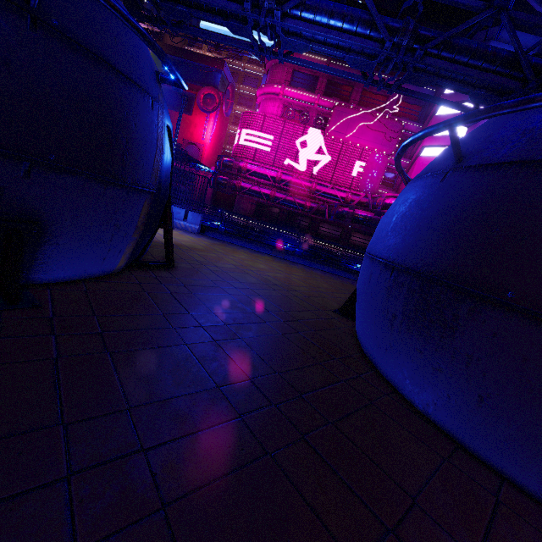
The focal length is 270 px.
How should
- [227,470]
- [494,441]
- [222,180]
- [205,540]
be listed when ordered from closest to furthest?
[205,540]
[227,470]
[494,441]
[222,180]

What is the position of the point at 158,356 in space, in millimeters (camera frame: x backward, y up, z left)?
(-3109, -986, 1287)

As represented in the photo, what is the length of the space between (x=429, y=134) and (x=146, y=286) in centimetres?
530

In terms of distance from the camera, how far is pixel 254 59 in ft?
211

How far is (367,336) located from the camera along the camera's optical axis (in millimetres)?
4719

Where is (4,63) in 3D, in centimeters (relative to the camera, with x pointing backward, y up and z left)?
(-279, 214, 275)

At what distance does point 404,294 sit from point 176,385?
3091mm

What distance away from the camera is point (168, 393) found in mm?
2605

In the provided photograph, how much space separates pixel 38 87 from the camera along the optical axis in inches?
119

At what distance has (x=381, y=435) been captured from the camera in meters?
2.90

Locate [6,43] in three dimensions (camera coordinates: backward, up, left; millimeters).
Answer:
(-2797, 2347, 2731)

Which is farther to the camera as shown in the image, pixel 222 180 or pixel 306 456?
pixel 222 180

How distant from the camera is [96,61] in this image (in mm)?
3535

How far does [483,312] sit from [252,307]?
380cm

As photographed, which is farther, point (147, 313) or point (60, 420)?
point (147, 313)

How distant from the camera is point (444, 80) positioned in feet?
33.8

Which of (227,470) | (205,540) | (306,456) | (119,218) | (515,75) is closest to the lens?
(205,540)

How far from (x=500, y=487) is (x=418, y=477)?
3.09ft

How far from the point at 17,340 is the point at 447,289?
4.64 meters

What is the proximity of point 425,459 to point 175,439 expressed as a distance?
2.47 m

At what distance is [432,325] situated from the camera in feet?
10.8

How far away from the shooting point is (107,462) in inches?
72.1
